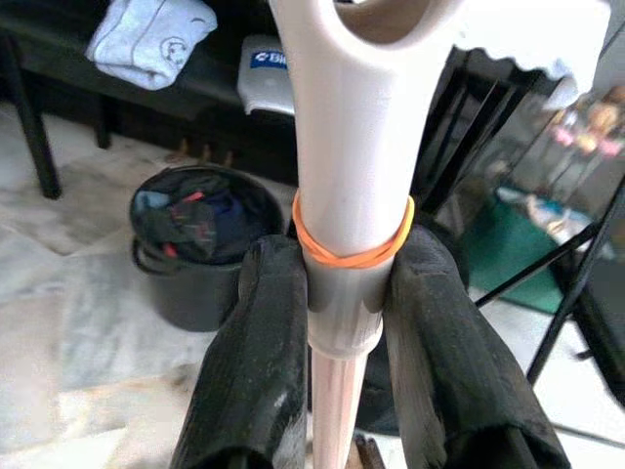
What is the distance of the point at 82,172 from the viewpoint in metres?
1.077

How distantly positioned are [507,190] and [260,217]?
0.759 meters

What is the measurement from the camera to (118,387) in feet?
2.486

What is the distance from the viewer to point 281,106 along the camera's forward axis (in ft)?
2.225

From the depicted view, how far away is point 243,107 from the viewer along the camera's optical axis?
0.703 meters

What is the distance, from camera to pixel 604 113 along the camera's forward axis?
1134 millimetres

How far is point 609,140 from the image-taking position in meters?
1.119

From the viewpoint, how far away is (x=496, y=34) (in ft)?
2.094

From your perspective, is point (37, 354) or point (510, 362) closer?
point (510, 362)

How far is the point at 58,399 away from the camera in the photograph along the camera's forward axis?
2.352 ft

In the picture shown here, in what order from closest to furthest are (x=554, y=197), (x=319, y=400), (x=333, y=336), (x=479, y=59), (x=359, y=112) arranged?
(x=359, y=112) < (x=333, y=336) < (x=319, y=400) < (x=479, y=59) < (x=554, y=197)

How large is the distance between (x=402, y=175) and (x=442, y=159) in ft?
3.427

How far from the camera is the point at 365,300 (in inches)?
3.56

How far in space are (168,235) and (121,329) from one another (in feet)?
0.931

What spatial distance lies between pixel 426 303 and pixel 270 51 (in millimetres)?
774

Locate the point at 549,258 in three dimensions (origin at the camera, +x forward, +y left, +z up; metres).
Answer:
(0.767, -0.456, -0.052)

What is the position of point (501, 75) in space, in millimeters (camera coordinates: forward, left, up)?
(683, -322, 270)

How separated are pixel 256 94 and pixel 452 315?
0.682 meters

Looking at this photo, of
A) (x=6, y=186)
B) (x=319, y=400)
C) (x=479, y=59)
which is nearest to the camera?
(x=319, y=400)

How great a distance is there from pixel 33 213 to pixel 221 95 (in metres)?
0.599

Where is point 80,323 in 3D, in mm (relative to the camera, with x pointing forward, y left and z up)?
(819, 490, -193)

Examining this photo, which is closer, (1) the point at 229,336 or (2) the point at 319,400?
(1) the point at 229,336

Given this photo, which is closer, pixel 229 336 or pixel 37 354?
pixel 229 336
